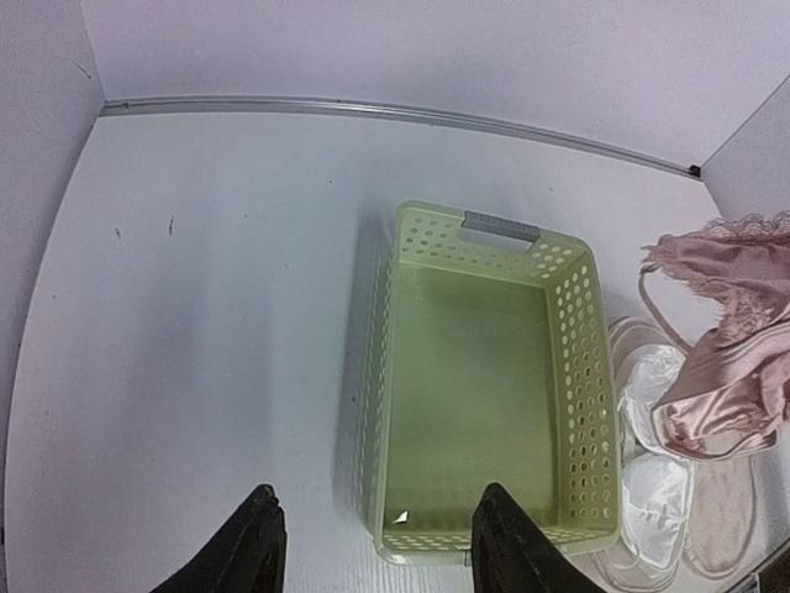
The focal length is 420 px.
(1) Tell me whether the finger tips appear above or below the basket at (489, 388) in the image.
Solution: below
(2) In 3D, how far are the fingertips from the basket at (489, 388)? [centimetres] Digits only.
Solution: 32.3
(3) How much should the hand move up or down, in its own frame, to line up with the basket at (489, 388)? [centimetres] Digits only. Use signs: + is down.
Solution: 16.9
